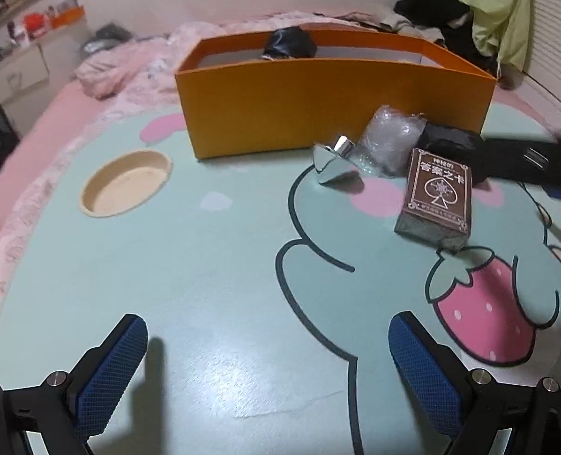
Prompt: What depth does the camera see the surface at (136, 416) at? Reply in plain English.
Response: The camera is separated from the surface at (136, 416) by 3.5 in.

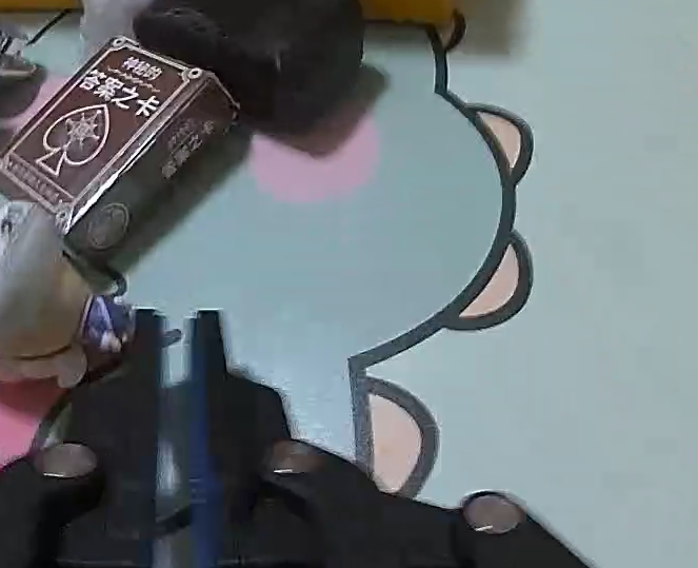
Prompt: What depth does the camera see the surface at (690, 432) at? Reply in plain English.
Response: The camera is separated from the surface at (690, 432) by 4.7 in.

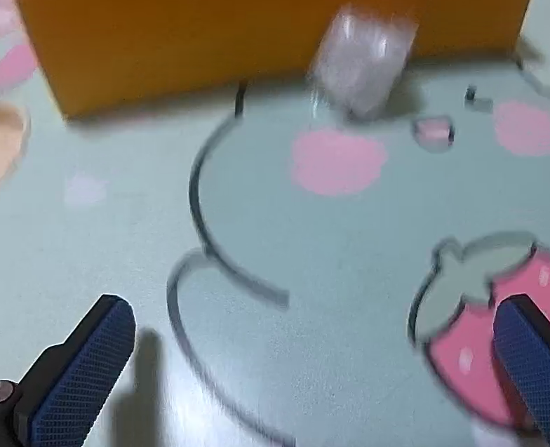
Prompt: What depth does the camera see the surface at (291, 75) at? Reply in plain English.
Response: The camera is separated from the surface at (291, 75) by 7.4 in.

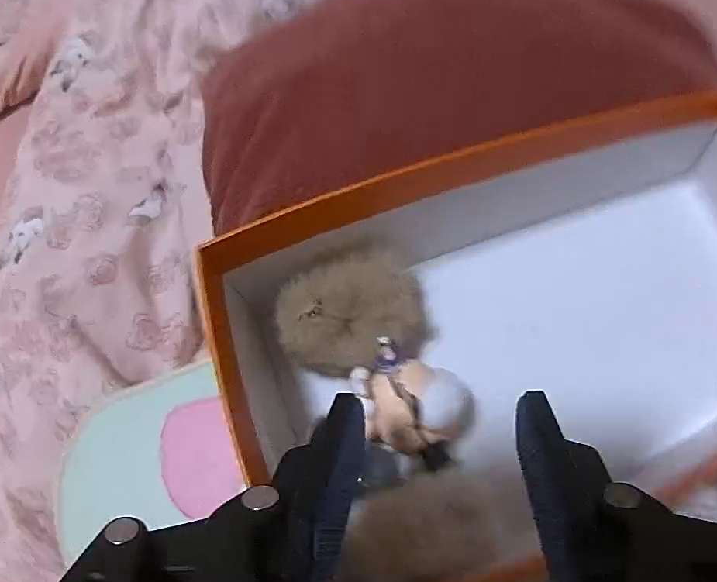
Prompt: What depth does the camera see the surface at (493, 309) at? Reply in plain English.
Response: The camera is separated from the surface at (493, 309) by 7.8 in.

